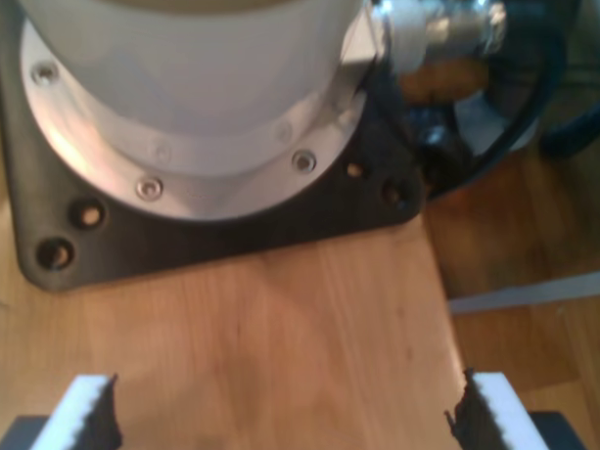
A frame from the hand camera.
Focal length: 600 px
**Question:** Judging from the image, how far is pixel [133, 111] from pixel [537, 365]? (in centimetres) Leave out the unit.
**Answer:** 102.5

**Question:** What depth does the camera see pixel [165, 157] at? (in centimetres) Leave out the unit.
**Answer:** 15.3

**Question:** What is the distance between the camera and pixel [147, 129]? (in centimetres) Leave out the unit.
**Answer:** 13.7

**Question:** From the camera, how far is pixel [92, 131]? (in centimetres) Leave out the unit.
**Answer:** 16.3

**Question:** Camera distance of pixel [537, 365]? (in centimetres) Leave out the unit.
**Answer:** 101.5

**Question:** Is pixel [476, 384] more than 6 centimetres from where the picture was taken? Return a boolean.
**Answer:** true

